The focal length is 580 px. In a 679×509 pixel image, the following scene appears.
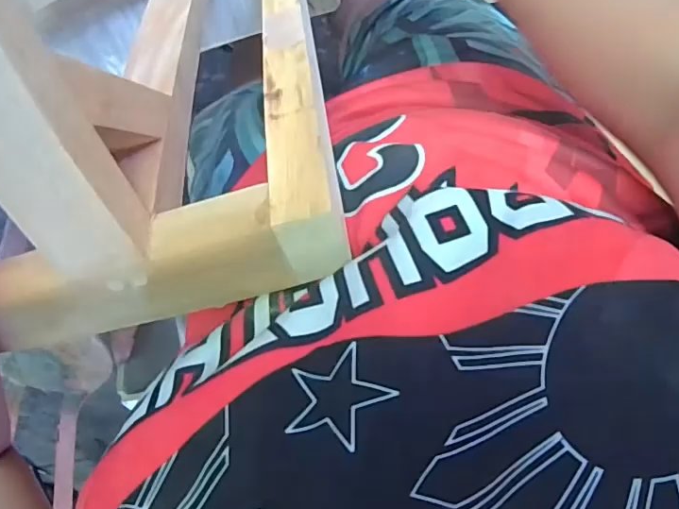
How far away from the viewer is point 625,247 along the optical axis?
0.176 metres

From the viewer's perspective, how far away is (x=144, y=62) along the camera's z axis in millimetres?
327

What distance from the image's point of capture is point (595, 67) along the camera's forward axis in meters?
0.288

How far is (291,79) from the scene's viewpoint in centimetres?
27.7

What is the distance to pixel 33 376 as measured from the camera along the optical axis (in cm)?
134.3

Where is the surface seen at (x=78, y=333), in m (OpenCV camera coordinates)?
(-0.125, 0.040, 0.259)

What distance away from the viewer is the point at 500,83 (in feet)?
1.431

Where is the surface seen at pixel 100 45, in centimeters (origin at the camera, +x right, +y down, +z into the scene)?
(-28.1, -23.3, 60.2)

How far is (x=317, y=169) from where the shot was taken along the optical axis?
234 mm

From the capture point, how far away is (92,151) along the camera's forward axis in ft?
0.653

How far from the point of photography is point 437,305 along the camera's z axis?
195 millimetres

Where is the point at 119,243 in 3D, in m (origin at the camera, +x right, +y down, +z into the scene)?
(-0.085, -0.003, 0.215)
